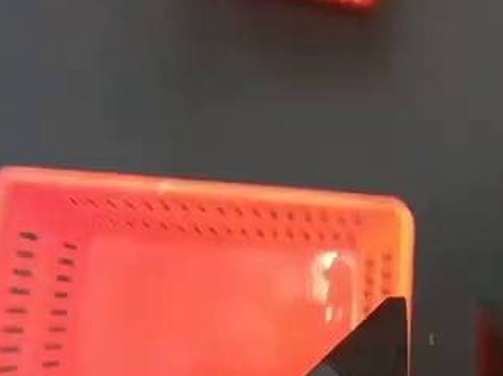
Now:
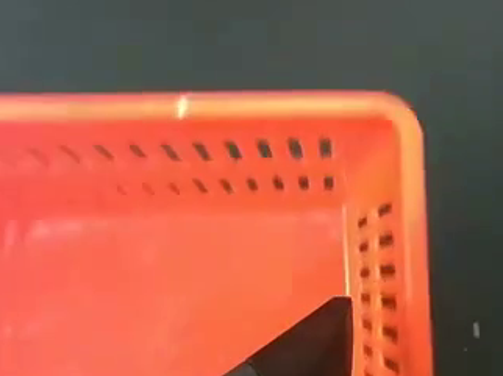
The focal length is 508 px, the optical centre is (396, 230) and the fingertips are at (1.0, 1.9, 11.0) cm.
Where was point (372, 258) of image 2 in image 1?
[375, 285]
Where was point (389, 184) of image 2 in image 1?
[392, 245]
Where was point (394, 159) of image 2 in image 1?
[396, 232]
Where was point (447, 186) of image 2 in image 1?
[422, 245]
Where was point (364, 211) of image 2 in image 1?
[371, 257]
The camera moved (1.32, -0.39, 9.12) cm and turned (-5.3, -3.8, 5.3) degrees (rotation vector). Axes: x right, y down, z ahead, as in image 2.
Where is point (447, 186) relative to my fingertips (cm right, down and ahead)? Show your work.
Same point in image 1: (422, 245)
Lens distortion: small
Corrected for the turn = (422, 245) rotated by (5.3, 3.8, -5.3) degrees = (455, 194)
Shift in x = 455 − 447 = 8 px, too small to triangulate
Estimated depth ≈ 14.5 cm
Right of the camera = (x − centre x) × depth ÷ focal length = (447 − 396) × 14.5 ÷ 508 = 1.5 cm
Down from the camera = (y − centre y) × depth ÷ focal length = (186 − 230) × 14.5 ÷ 508 = -1.3 cm
From the fingertips = (right, down, depth) − fingertips = (1.5, -1.3, 14.5) − (1.0, 1.9, 11.0) = (0.5, -3.2, 3.5) cm
Between the fingers? no
